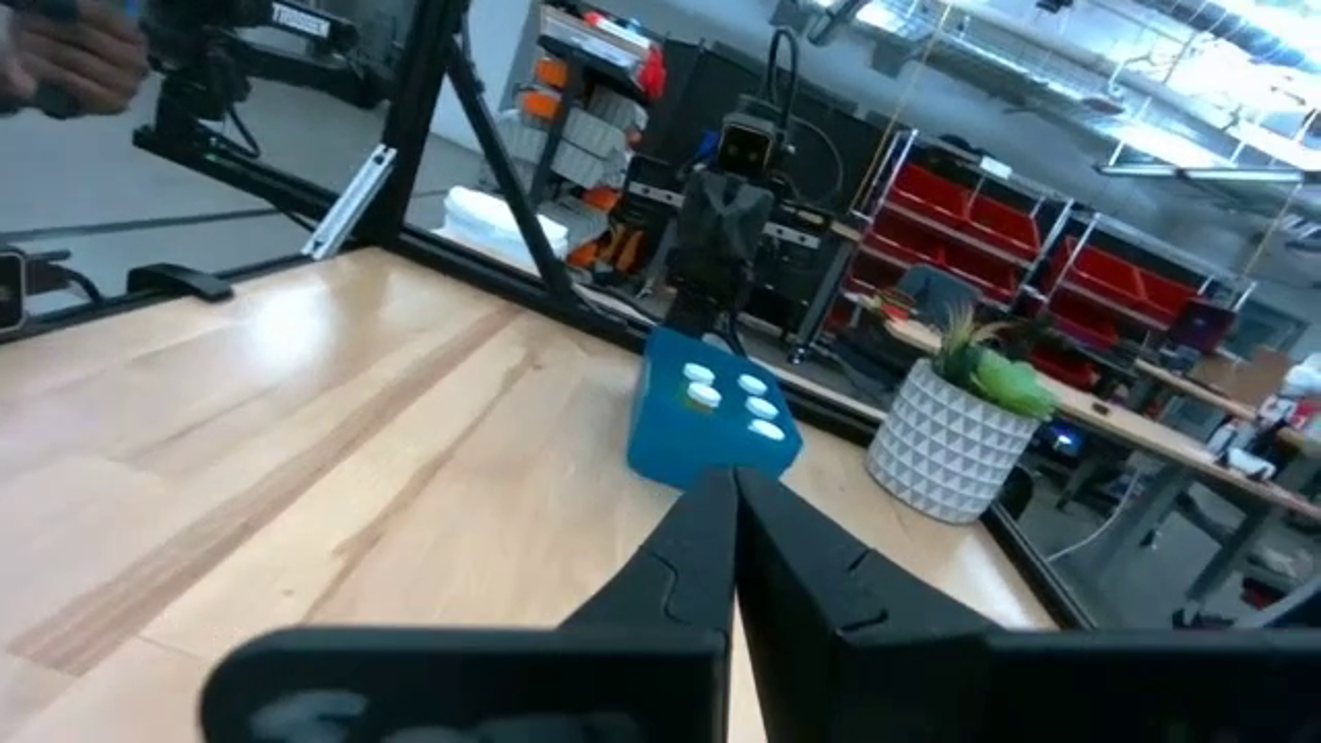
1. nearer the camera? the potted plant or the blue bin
The blue bin
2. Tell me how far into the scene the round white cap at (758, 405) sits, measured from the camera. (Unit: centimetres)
Around 55.8 cm
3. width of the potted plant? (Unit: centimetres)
Around 12.3 cm
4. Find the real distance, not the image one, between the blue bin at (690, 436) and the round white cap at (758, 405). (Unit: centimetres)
Around 9.7 cm
